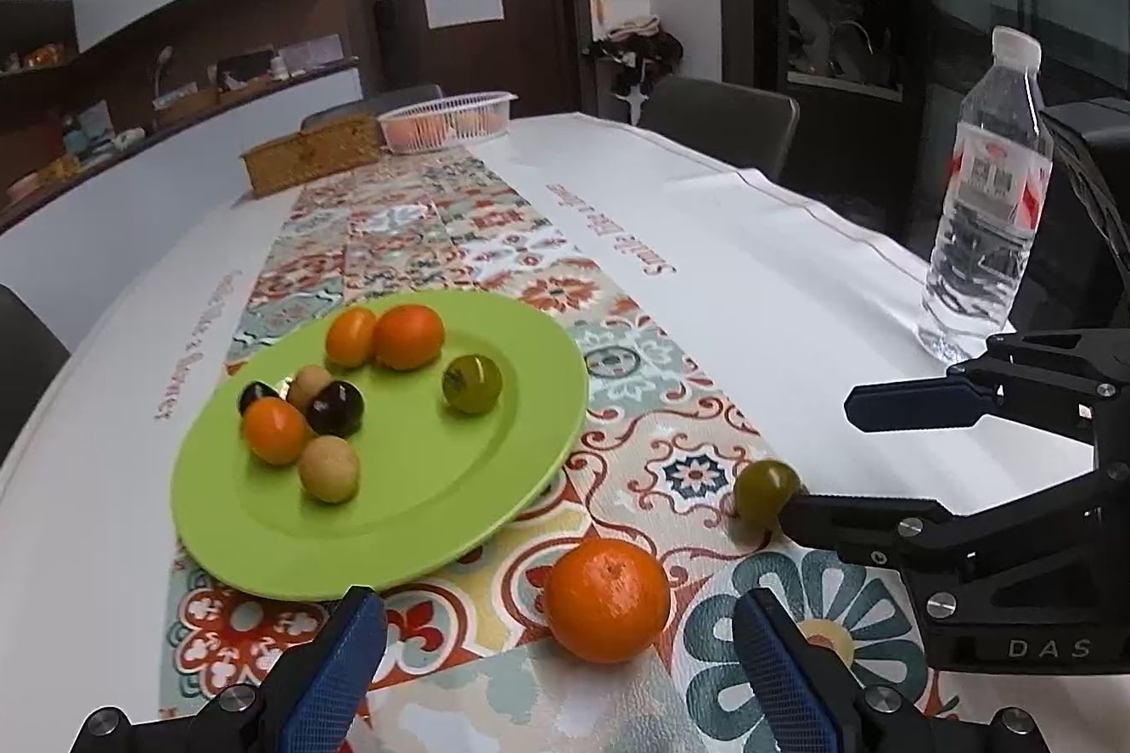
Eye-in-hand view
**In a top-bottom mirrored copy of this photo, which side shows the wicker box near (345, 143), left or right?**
Left.

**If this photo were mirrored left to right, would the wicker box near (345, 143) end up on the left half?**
No.

